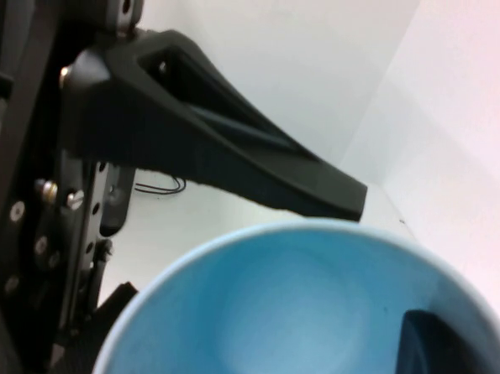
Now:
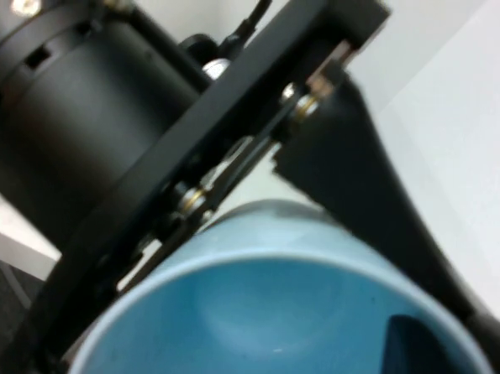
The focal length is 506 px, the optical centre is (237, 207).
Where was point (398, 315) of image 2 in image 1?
on the gripper
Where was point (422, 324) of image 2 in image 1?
on the gripper
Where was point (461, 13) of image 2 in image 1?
out of view
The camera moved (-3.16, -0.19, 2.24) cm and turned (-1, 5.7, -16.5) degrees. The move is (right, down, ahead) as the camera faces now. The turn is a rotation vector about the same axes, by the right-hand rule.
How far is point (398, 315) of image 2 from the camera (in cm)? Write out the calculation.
Same point in image 1: it moves with the camera, so can't triangulate
Estimated depth ≈ 11.3 cm
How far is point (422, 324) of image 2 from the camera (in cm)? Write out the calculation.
Same point in image 1: it moves with the camera, so can't triangulate
Estimated depth ≈ 10.3 cm
